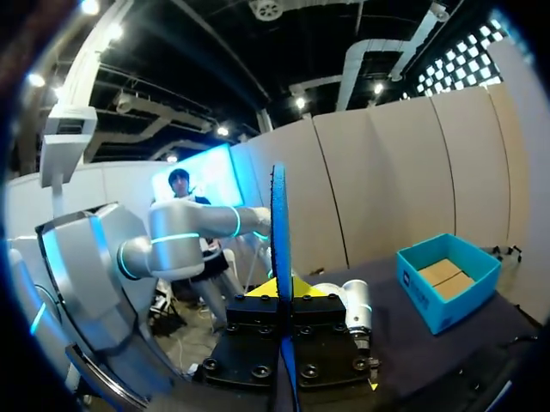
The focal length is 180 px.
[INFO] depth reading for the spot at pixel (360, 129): 1.68 m
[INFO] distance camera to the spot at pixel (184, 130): 4.08 m
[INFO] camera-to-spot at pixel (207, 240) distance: 1.38 m
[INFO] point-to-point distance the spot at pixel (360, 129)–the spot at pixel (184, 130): 4.57 m
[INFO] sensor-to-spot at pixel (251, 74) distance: 3.39 m
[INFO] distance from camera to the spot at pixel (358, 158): 1.73 m
